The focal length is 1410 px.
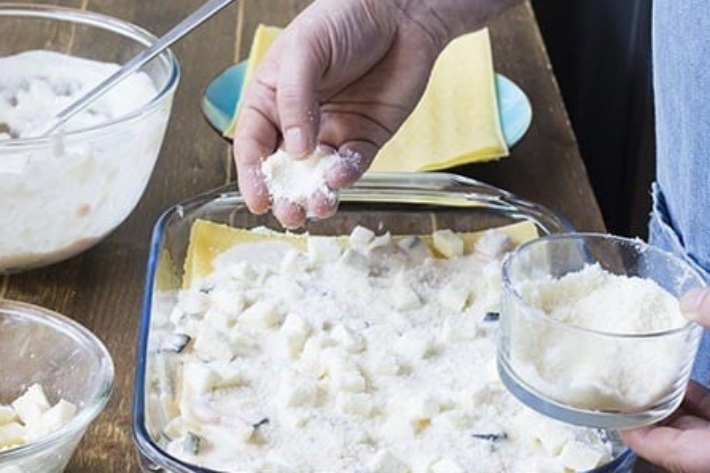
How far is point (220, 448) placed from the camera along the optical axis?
3.30 ft

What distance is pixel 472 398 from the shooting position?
106 centimetres

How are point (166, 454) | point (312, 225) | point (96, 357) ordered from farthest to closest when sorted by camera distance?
point (312, 225) > point (96, 357) > point (166, 454)

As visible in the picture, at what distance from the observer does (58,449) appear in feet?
3.32

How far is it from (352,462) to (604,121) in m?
1.87

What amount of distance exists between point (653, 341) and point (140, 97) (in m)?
0.73

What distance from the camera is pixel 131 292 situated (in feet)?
4.44

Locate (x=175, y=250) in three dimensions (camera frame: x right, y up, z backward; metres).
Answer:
(-0.16, -0.01, -1.25)

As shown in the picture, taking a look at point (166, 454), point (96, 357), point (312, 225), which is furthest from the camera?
point (312, 225)

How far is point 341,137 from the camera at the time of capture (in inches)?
53.3

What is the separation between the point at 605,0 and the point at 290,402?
6.32ft

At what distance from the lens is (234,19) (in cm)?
194

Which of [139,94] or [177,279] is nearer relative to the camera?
[177,279]

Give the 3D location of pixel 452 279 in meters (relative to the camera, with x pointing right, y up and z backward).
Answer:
(0.09, -0.04, -1.25)

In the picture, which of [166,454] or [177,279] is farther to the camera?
[177,279]

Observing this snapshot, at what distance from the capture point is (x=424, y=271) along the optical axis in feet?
4.14

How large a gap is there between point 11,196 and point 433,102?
1.75ft

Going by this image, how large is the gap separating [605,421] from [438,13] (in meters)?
0.53

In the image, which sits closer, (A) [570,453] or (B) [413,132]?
(A) [570,453]

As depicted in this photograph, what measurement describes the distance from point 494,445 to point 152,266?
335mm

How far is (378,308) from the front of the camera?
121cm

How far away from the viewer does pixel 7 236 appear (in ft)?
4.31

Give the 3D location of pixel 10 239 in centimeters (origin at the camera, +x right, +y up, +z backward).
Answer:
(-32, 0, -132)
